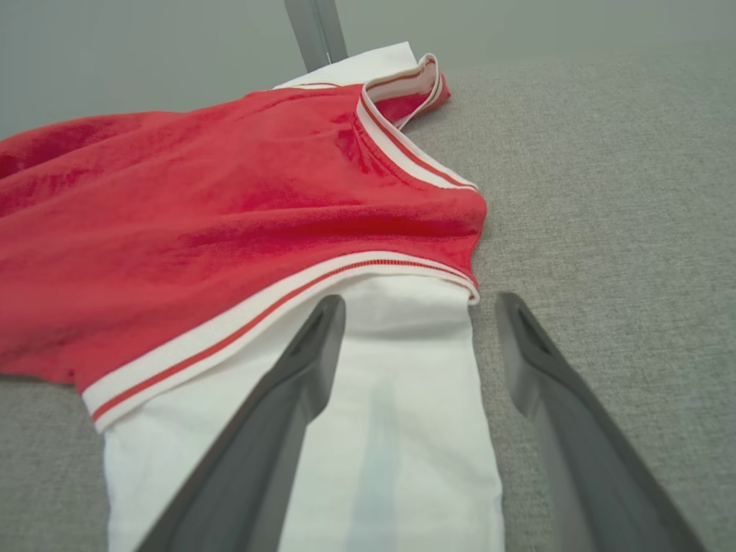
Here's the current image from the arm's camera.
Input: How far from the camera would you say the surface at 101,62 is, in centimetres? Leave out the unit.
Output: 62.7
Input: How far is the grey post at 313,27 from the red shirt at 184,246, in centimetres? Leave out the unit.
Output: 52.4
Input: I wonder if the red shirt at 184,246 is further away from the camera than the surface at 463,298. True or false?
Output: True.
Input: how much behind the surface at 449,126 is the surface at 70,106
Use centimetres. Leave out the unit.
Output: 44.6
Input: Which is farther away in this picture, the surface at 352,255 or the grey post at 313,27?
Output: grey post at 313,27
Input: Checking: how far is the surface at 92,525 from my camera right now, in centimetres? Leave out the unit.
Output: 12.6
Input: Give the depth of the surface at 202,52 relative to the camera. Use centimetres. Leave out the unit.
Output: 60.4
